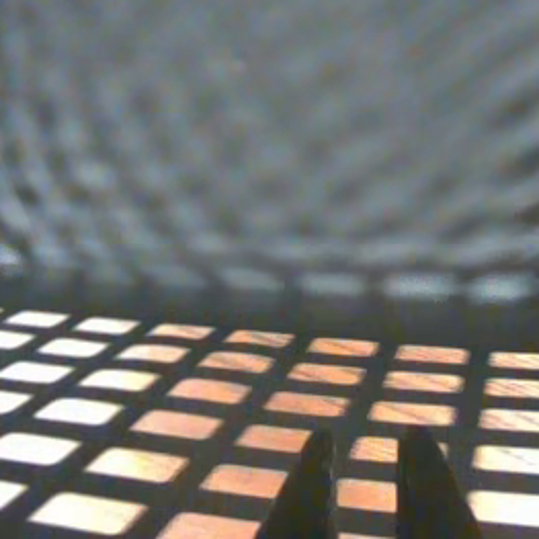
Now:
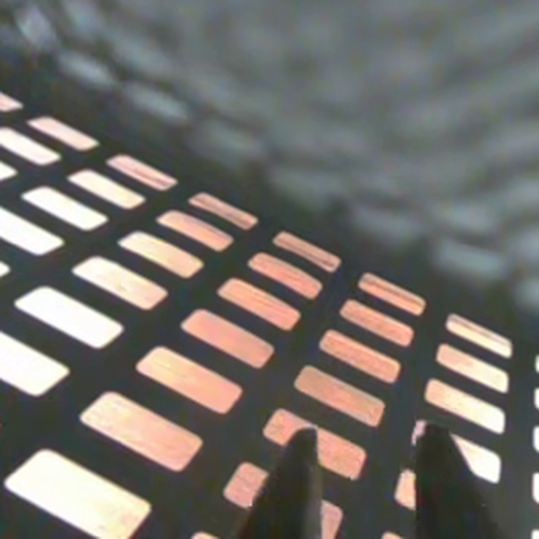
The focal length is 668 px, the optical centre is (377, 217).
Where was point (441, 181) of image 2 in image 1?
[323, 271]
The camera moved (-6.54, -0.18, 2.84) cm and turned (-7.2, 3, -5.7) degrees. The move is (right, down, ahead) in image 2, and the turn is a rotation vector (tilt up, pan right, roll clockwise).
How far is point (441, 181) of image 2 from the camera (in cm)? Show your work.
In image 1: (323, 271)
Lens distortion: small
With the camera's turn undone = (323, 271) rotated by (7.2, -3, 5.7) degrees = (287, 180)
Shift in x = 287 − 441 = -154 px
Pixels from centre = 287 − 377 = -90 px
Depth = (focal length × move right − pixels from centre × move ahead) / shift = (668 × (-6.54) − (-90) × 2.84) / (-154) = (-4368.72 − (-255.6)) / (-154) = -4113.12 / (-154) = 26.7 cm
